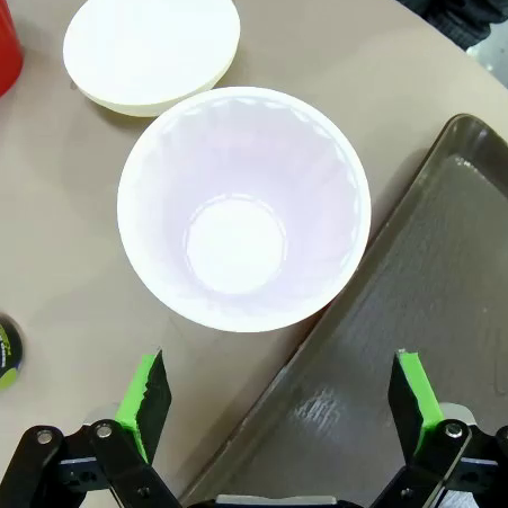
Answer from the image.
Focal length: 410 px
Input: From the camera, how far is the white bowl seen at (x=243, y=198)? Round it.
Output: It's roughly 10 inches from the lens.
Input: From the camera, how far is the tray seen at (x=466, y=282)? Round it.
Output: It's roughly 11 inches from the lens.
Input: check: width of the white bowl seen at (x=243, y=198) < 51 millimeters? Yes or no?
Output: no
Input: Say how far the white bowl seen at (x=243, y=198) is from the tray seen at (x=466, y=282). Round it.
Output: Estimated: 7 inches.
